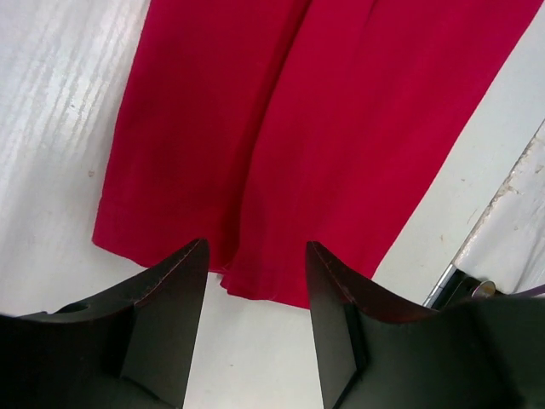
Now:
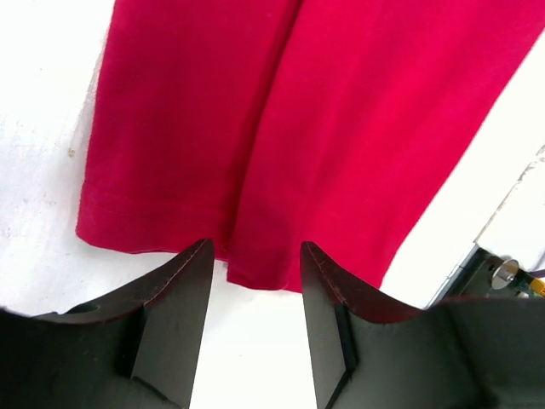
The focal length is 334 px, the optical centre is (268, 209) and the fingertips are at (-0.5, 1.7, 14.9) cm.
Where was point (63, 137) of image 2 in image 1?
[85, 160]
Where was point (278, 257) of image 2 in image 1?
[273, 267]
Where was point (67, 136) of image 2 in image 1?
[89, 160]
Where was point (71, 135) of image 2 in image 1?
[92, 158]
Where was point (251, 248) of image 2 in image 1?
[249, 258]
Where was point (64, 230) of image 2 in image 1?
[81, 239]
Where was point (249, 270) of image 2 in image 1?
[247, 280]
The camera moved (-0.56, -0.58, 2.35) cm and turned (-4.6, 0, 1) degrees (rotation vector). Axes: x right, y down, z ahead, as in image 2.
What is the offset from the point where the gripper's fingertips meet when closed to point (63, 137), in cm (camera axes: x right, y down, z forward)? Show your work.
Match in image 1: (85, 160)
Lens distortion: small
Corrected for the turn = (85, 160) rotated by (4.6, 0, -1) degrees = (81, 135)
Shift in x = 81 - 63 = 18 px
Pixels from centre = 81 - 268 = -187 px
Depth = (focal length * move right - pixels from centre * move ahead) / shift = (334 * (-0.56) - (-187) * 2.35) / 18 = (-187.04 - (-439.45)) / 18 = 252.41 / 18 = 14.0 cm
Right of the camera = (x - centre x) * depth / focal length = (63 - 268) * 14.0 / 334 = -8.6 cm
Down from the camera = (y - centre y) * depth / focal length = (137 - 209) * 14.0 / 334 = -3.0 cm
Offset = (right, down, depth) - fingertips = (-8.6, -3.0, 14.0) - (-0.5, 1.7, 14.9) = (-8.1, -4.7, -0.9) cm
If I closed now, would that point be between the fingertips? no
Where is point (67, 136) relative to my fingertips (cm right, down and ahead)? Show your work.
Match in image 1: (89, 160)
Lens distortion: small
Corrected for the turn = (89, 160) rotated by (4.6, 0, -1) degrees = (85, 135)
Shift in x = 85 - 67 = 18 px
Pixels from centre = 85 - 268 = -183 px
Depth = (focal length * move right - pixels from centre * move ahead) / shift = (334 * (-0.56) - (-183) * 2.35) / 18 = (-187.04 - (-430.05)) / 18 = 243.01 / 18 = 13.5 cm
Right of the camera = (x - centre x) * depth / focal length = (67 - 268) * 13.5 / 334 = -8.1 cm
Down from the camera = (y - centre y) * depth / focal length = (136 - 209) * 13.5 / 334 = -3.0 cm
Offset = (right, down, depth) - fingertips = (-8.1, -3.0, 13.5) - (-0.5, 1.7, 14.9) = (-7.6, -4.7, -1.4) cm
If I closed now, would that point be between the fingertips? no
